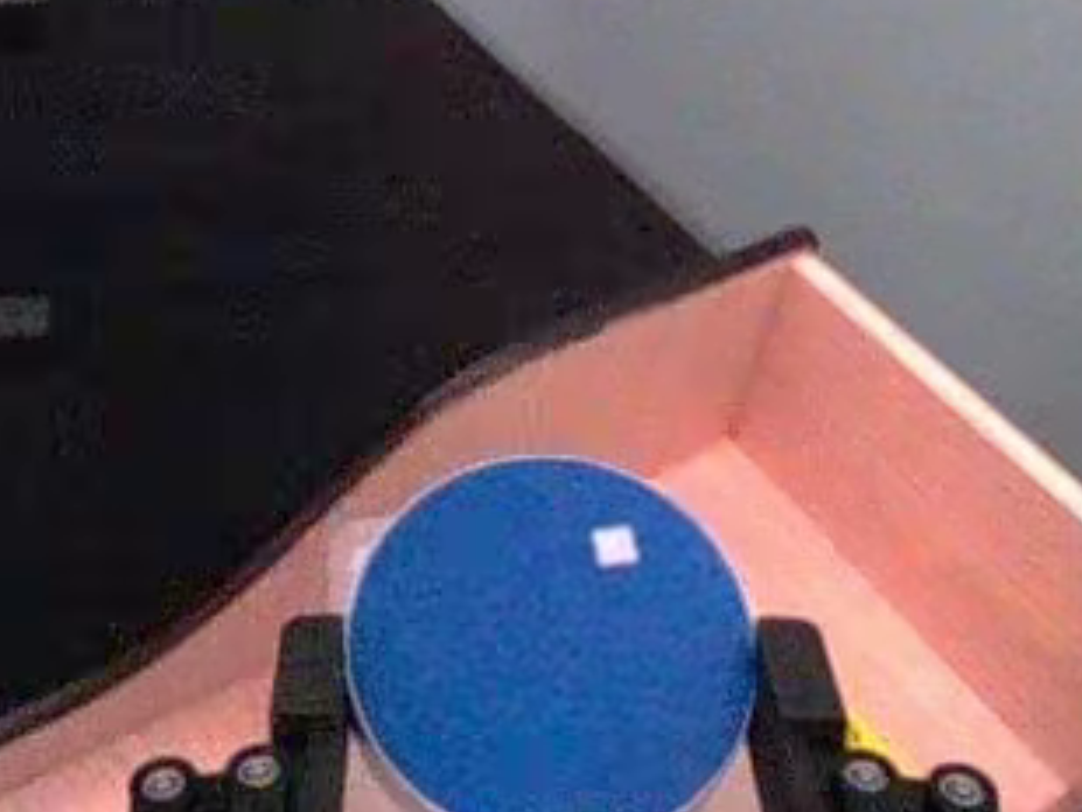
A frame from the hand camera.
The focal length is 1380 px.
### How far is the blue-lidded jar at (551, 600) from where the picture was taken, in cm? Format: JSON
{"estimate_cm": 16}

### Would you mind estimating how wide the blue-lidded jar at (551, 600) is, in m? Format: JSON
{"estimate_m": 0.04}

